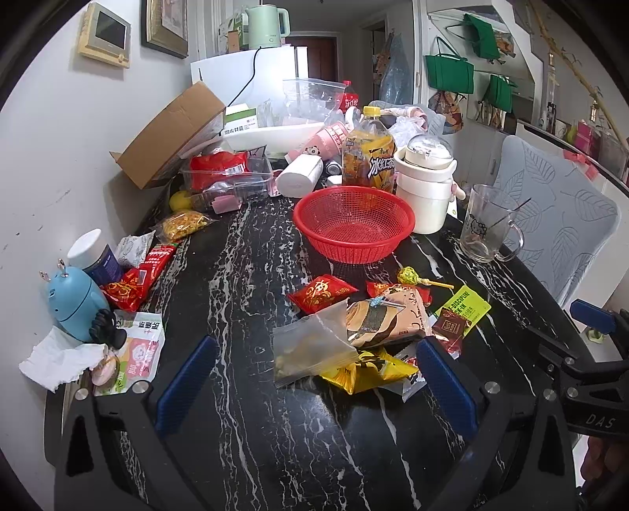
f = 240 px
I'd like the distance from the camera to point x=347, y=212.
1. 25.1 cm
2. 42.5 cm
2

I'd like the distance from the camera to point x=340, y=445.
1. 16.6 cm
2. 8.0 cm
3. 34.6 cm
1

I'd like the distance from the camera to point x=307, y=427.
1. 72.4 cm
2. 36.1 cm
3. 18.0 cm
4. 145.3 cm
3

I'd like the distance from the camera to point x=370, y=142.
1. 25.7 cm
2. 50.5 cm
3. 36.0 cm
3

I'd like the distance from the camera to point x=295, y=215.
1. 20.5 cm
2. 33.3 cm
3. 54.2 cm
2

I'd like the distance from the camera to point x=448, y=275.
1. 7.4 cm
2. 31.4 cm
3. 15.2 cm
2

